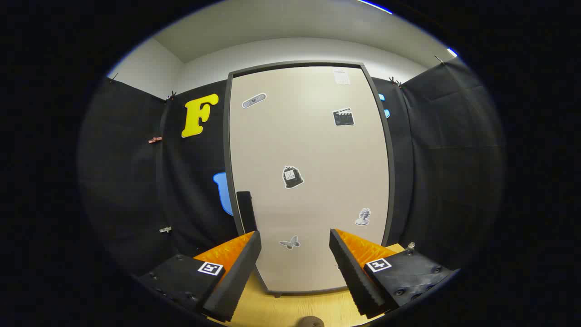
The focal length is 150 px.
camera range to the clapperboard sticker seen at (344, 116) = 31 cm
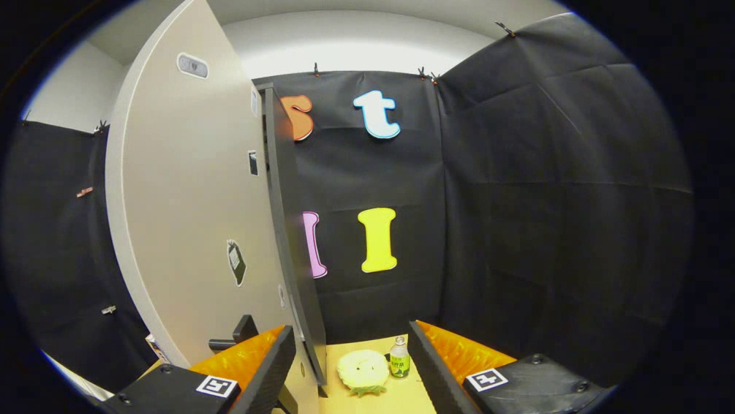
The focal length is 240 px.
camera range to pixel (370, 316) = 102 cm
